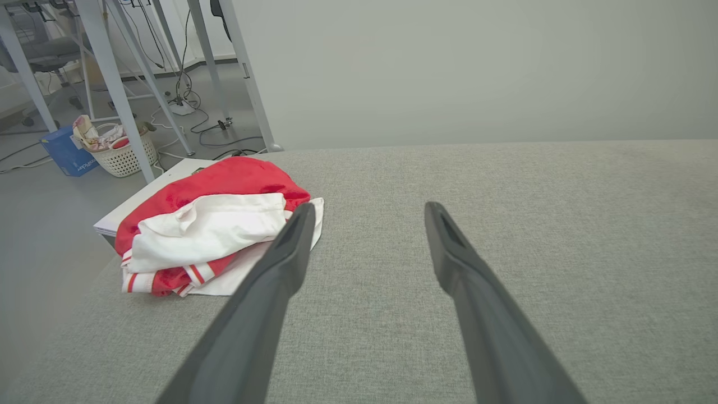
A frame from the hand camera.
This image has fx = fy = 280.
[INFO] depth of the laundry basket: 1113 millimeters.
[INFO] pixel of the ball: Ball not found.
